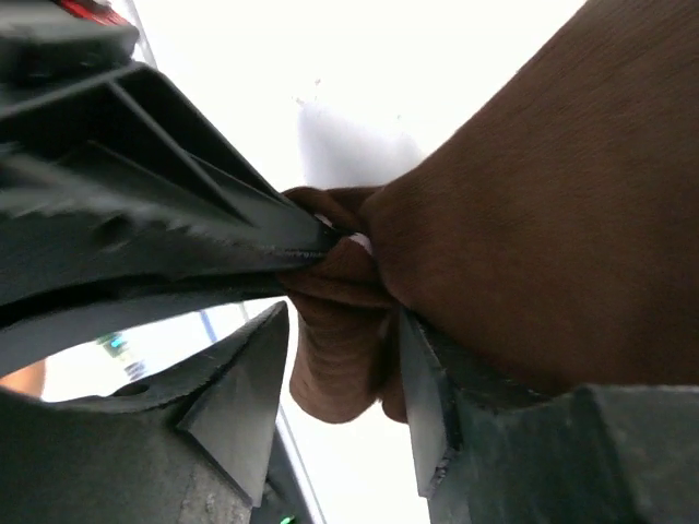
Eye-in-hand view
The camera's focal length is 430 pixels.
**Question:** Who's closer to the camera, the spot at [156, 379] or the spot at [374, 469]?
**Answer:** The spot at [156, 379].

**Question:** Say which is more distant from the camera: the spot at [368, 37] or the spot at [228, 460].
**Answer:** The spot at [368, 37].

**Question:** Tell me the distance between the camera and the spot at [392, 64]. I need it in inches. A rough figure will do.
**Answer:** 5 in.

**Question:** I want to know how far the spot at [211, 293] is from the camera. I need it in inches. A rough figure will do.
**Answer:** 4 in.

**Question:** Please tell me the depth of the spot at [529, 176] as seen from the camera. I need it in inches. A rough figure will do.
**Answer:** 4 in.

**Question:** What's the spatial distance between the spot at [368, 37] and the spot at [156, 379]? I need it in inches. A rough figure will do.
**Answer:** 4 in.

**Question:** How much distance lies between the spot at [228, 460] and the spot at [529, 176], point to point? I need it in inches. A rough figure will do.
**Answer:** 3 in.

